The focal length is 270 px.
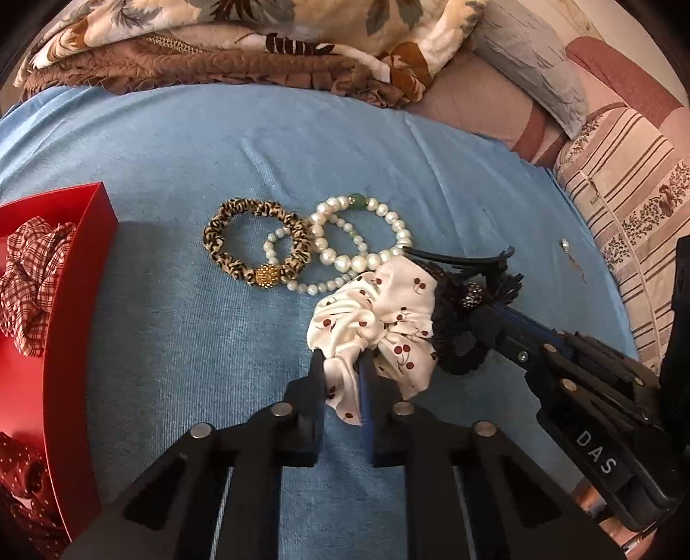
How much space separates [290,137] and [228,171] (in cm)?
7.1

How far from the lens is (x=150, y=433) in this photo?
8.4cm

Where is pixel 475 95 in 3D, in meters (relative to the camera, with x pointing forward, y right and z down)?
(0.323, 0.228, -0.334)

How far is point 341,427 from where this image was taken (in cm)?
11.6

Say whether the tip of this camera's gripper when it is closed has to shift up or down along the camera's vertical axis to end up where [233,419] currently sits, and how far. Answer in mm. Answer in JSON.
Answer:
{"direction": "down", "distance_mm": 25}

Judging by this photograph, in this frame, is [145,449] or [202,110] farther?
[202,110]

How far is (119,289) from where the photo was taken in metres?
0.107

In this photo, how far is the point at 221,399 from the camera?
105 mm

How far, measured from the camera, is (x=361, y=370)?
10.3cm

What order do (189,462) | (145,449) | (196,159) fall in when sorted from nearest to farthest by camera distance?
(189,462) < (145,449) < (196,159)

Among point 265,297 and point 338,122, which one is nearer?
point 265,297

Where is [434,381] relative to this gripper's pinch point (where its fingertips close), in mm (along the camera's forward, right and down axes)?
(12, 54, 20)

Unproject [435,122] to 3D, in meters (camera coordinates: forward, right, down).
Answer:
(0.339, 0.145, -0.263)

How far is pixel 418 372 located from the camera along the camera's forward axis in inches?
4.45

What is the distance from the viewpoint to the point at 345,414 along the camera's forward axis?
108 millimetres

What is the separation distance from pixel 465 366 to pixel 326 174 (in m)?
0.166

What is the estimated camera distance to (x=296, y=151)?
19.6cm

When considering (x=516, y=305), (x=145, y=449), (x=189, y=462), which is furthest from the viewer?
(x=516, y=305)

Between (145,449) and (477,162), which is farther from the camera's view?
(477,162)

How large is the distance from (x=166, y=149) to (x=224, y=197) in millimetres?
87

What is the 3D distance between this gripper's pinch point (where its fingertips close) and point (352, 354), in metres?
0.022

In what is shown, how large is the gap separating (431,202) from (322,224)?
11.4cm

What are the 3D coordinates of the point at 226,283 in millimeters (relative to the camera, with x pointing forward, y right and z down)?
(131, -62, -3)

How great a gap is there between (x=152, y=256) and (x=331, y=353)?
0.114 m

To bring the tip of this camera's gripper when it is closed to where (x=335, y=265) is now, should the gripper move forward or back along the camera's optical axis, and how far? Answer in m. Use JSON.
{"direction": "forward", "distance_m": 0.022}

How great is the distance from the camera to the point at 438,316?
117mm

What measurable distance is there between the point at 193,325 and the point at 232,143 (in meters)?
0.153
